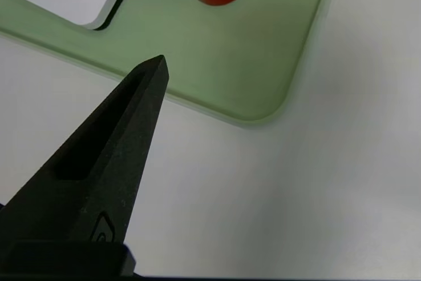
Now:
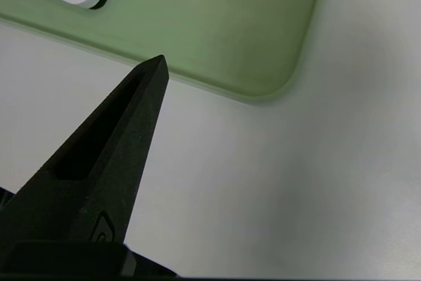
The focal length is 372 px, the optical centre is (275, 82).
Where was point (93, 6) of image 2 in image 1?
[97, 28]
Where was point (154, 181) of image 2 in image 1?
[146, 197]
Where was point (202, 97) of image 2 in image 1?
[197, 119]
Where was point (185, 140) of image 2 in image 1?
[178, 158]
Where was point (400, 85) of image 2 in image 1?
[380, 116]
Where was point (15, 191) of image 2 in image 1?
[3, 200]
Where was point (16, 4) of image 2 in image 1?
[21, 21]
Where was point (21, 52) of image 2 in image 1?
[23, 67]
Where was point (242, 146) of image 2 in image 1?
[232, 166]
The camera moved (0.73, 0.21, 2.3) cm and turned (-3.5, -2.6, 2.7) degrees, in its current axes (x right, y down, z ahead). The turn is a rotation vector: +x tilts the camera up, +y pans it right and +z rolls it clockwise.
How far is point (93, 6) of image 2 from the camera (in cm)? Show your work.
Same point in image 1: (97, 28)
Lens distortion: small
Corrected for the turn = (97, 28) rotated by (3.5, 2.6, -2.7) degrees = (113, 14)
Parallax in x = 113 - 93 = 20 px
Pixels from centre = 113 - 275 = -162 px
Depth = (focal length * move right - pixels from centre * move ahead) / parallax = (372 * 0.73 - (-162) * 2.3) / 20 = (271.56 - (-372.6)) / 20 = 644.16 / 20 = 32.2 cm
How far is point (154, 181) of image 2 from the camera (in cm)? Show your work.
Same point in image 1: (146, 197)
Lens distortion: small
Corrected for the turn = (146, 197) rotated by (3.5, 2.6, -2.7) degrees = (171, 176)
Parallax in x = 171 - 154 = 17 px
Pixels from centre = 171 - 275 = -104 px
Depth = (focal length * move right - pixels from centre * move ahead) / parallax = (372 * 0.73 - (-104) * 2.3) / 17 = (271.56 - (-239.2)) / 17 = 510.76 / 17 = 30.0 cm
